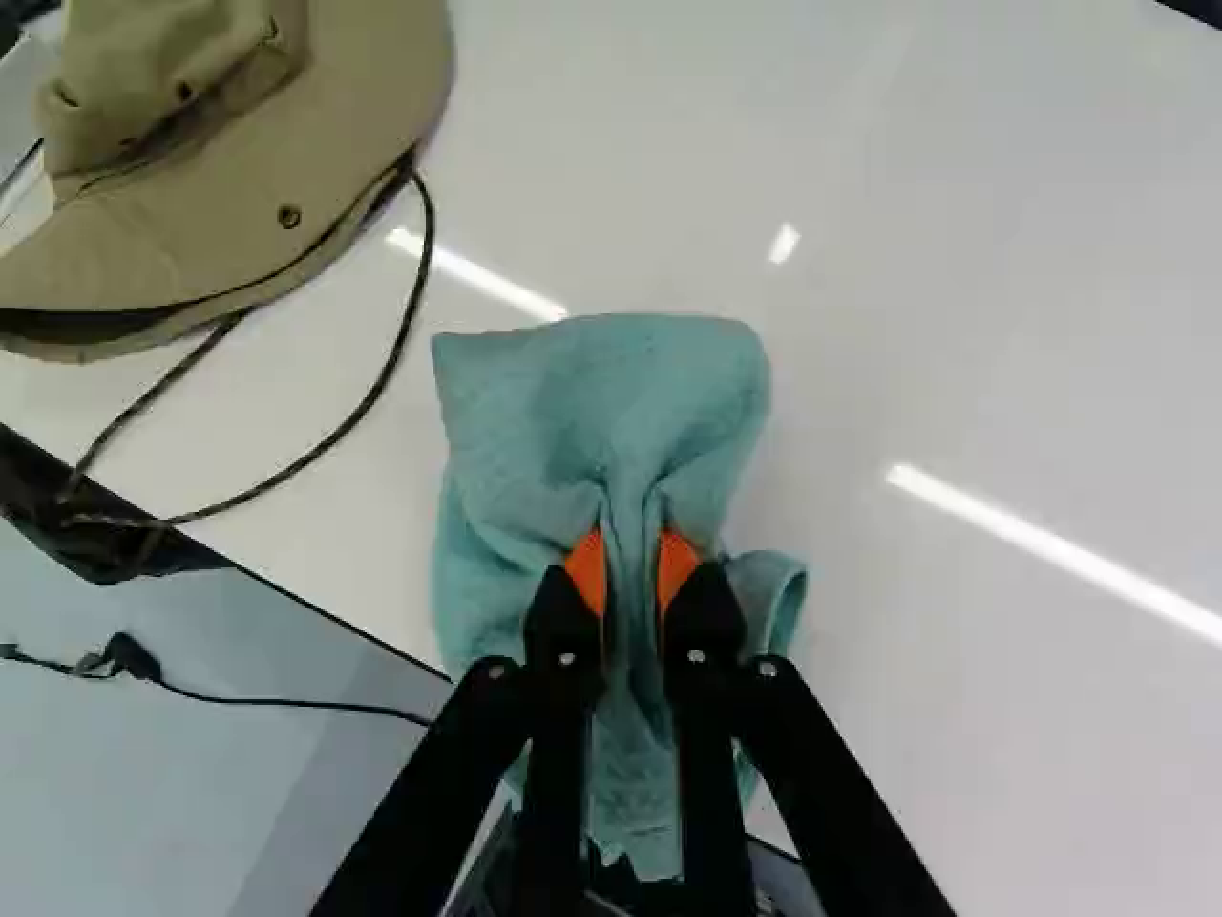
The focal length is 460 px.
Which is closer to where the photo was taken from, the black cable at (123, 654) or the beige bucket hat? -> The beige bucket hat
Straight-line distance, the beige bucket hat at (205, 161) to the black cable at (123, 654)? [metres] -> 1.173 metres
